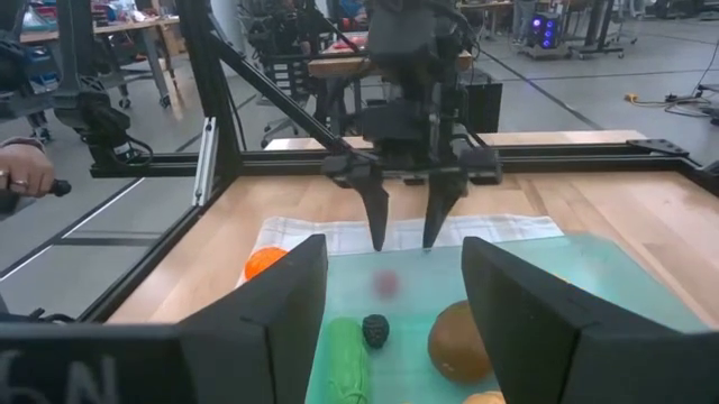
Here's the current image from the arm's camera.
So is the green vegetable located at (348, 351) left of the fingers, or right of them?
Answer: left
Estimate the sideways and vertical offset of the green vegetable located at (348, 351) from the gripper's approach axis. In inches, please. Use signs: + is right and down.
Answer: -0.7, 5.9
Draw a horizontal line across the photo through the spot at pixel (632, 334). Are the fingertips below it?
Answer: No
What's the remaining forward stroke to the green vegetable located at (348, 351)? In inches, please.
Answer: 4.8
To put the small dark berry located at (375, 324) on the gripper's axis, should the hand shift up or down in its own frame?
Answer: down
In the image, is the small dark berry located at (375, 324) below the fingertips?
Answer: Yes
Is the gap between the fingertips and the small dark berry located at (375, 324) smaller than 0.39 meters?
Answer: Yes
